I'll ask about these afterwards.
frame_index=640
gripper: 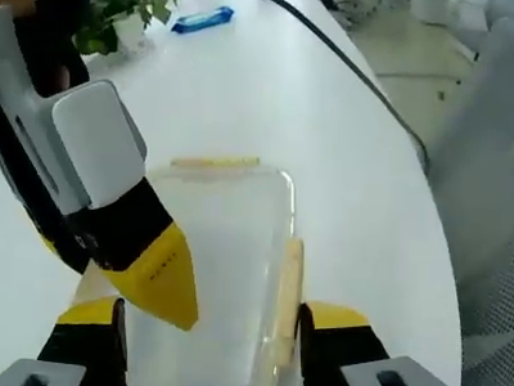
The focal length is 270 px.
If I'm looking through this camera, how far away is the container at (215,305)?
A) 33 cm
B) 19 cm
B

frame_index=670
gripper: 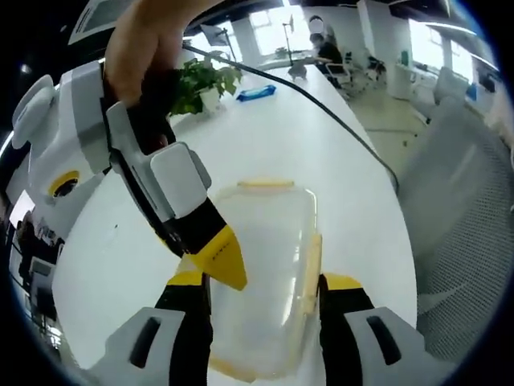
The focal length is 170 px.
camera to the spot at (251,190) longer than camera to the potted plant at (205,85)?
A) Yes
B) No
B

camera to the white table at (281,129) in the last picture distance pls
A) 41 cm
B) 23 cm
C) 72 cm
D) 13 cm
A

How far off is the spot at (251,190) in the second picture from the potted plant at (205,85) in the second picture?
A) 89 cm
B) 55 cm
B

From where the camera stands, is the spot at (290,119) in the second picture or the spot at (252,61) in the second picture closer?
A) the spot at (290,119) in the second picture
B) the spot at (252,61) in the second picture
A

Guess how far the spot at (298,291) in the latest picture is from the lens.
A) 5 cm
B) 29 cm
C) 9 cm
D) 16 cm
D

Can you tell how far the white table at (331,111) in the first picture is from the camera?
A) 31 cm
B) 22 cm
A

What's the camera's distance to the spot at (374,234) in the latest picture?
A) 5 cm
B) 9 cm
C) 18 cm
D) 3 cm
C

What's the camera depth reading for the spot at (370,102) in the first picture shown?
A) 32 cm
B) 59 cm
A

